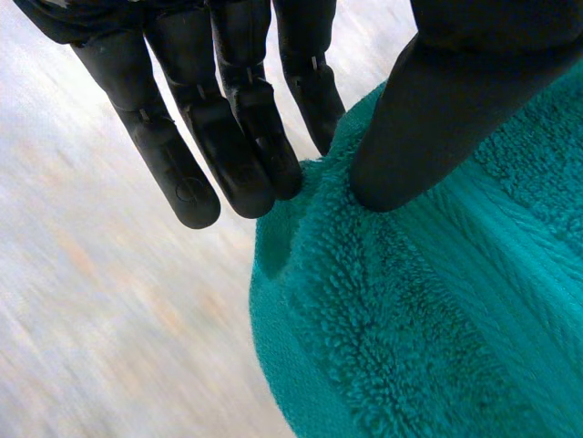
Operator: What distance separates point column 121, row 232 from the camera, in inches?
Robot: 21.3 inches
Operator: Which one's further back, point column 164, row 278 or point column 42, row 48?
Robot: point column 42, row 48
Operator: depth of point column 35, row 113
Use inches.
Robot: 22.8 inches
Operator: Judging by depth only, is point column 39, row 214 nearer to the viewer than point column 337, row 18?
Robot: yes
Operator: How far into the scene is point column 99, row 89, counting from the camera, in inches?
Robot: 23.6 inches
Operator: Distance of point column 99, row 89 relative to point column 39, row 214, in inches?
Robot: 9.0 inches
